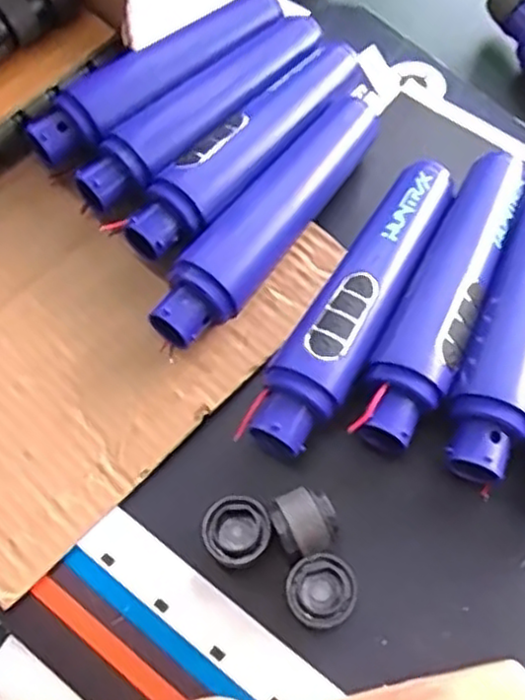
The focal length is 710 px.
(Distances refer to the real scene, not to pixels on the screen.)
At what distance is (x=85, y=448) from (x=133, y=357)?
53 millimetres

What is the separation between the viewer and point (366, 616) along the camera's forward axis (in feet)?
1.04

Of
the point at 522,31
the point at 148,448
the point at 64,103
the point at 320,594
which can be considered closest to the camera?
the point at 320,594

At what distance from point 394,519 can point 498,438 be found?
0.07m

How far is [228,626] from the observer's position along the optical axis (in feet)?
1.02

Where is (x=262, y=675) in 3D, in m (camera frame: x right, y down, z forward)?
(0.000, 0.141, 0.305)

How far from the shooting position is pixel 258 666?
307 mm

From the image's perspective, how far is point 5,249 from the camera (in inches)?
15.65

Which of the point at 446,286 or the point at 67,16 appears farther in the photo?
the point at 67,16

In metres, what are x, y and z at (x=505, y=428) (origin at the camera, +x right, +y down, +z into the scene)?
(0.110, 0.036, 0.316)

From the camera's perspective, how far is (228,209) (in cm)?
36.5

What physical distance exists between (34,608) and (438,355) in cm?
21.7

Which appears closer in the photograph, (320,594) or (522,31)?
(320,594)

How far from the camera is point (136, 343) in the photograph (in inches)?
14.48

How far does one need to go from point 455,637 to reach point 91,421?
196 millimetres

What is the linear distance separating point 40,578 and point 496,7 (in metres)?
0.42

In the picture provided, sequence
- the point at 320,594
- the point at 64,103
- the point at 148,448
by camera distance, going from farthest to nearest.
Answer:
1. the point at 64,103
2. the point at 148,448
3. the point at 320,594

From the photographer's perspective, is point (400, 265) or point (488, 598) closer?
point (488, 598)

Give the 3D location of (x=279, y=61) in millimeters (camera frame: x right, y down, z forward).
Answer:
(10, -171, 421)

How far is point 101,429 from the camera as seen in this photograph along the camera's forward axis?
34.6 cm

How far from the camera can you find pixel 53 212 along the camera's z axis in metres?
0.41

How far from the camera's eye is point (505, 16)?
44.3 centimetres

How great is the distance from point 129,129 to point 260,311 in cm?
12.1
